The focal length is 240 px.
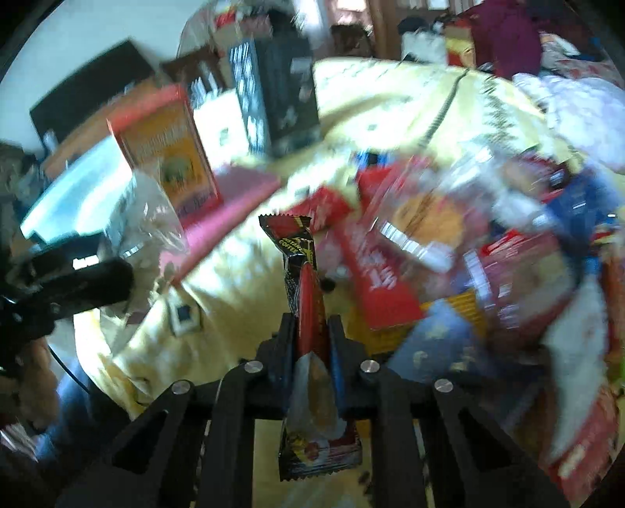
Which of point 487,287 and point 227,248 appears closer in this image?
point 487,287

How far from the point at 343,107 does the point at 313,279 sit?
45.1 centimetres

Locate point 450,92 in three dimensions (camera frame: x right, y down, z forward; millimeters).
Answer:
(376, -446, 464)

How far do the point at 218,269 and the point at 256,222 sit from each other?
0.068m

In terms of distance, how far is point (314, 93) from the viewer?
0.996 ft

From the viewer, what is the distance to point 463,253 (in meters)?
0.129

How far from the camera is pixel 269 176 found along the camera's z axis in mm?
289

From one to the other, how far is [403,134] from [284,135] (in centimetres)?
18.4

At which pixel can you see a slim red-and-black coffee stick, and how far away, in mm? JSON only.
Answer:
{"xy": [303, 282], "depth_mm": 119}

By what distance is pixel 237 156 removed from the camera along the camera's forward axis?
0.364 m

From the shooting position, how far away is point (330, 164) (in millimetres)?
294

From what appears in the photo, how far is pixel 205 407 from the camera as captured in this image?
2.37 inches

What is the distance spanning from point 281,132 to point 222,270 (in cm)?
21.6

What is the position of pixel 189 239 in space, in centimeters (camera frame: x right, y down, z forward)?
(-13.3, -1.7, 23.4)

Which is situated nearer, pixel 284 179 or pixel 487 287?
pixel 487 287

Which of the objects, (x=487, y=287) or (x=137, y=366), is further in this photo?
(x=137, y=366)

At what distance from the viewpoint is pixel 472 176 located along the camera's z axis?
14.5 cm

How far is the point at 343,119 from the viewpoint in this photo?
385mm
